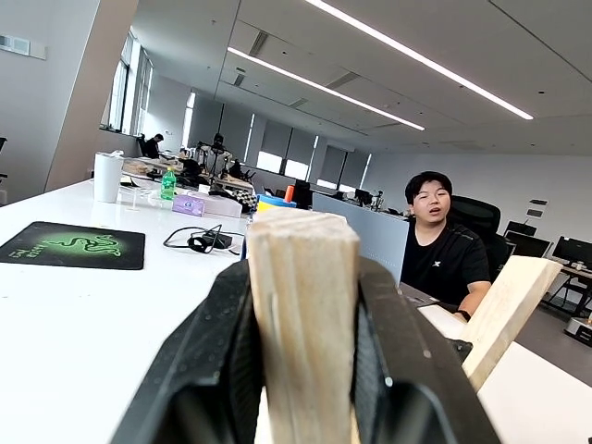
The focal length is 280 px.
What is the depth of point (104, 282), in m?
0.492
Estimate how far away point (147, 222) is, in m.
0.899
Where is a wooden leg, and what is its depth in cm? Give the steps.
Location: (302, 252)
Endpoints: (259, 326), (353, 326)
Size in pixels = 353 - 259 = 94 px
Actual size ≈ 2.2 cm
Depth = focal length * actual size / size in pixels = 280 * 2.2 / 94 = 6.6 cm
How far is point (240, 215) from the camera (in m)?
1.407
